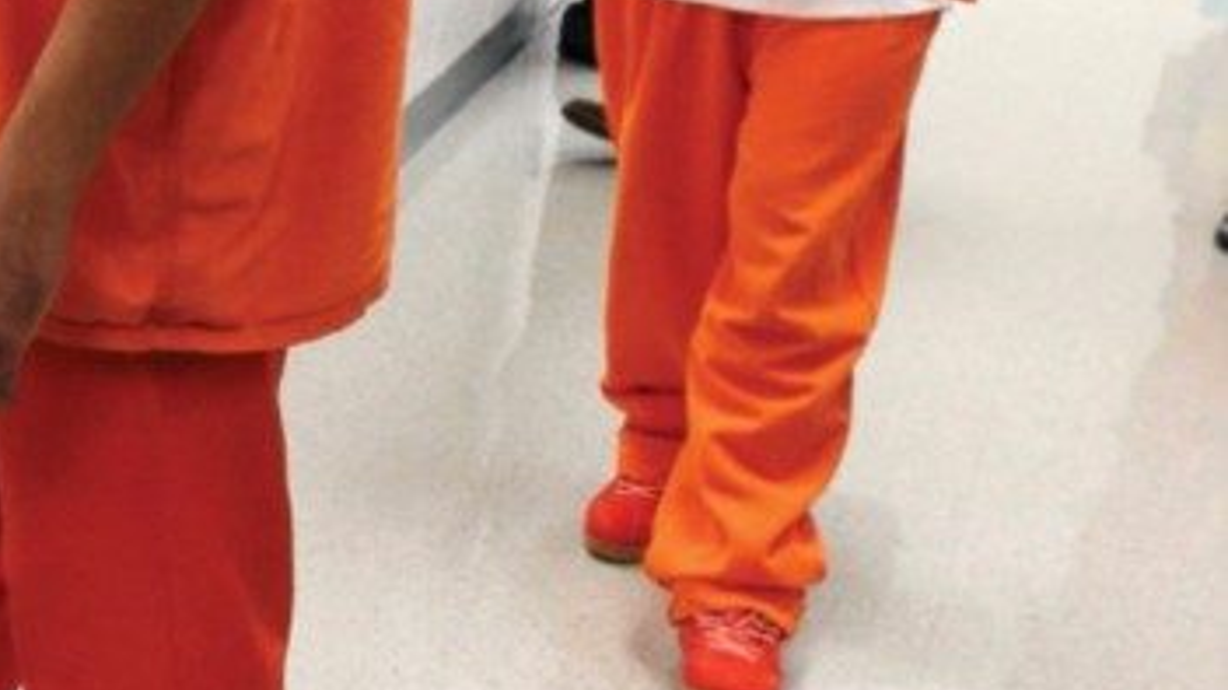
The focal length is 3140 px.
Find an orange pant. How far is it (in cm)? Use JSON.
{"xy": [746, 274], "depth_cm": 388.2}
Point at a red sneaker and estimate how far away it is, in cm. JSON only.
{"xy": [732, 667], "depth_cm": 387.8}
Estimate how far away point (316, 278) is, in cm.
288.1
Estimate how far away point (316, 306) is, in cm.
288.7
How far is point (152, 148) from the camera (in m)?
2.80
